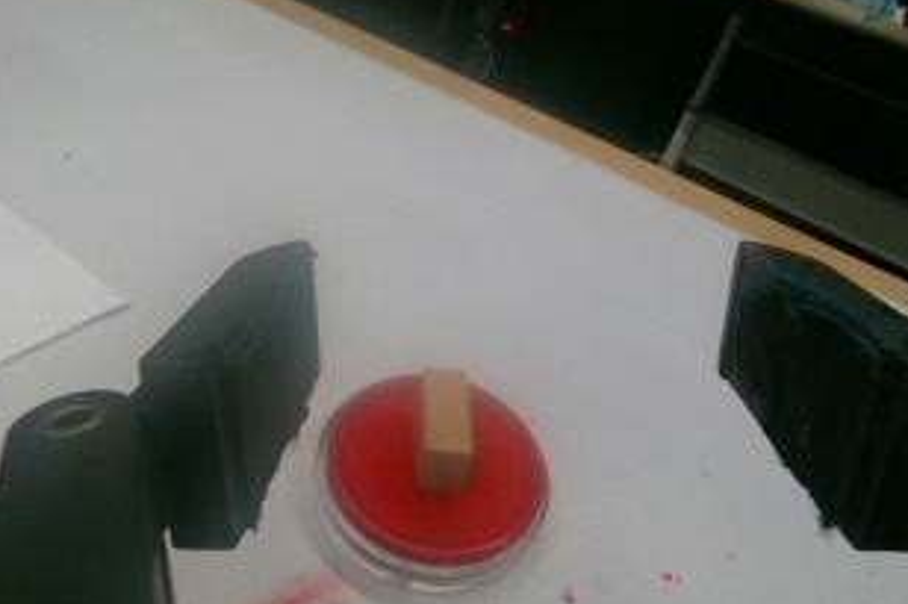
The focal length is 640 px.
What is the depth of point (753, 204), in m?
1.65
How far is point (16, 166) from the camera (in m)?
0.31
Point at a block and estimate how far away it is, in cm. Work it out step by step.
Pixel: (440, 431)
Edge pixels: (445, 369), (445, 493)
Span in the image = 493 - 369 = 124 px
True span ≈ 4.0 cm
Depth = focal length * true span / span in the image = 640 * 4.0 / 124 = 20.6 cm
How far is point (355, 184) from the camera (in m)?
0.38
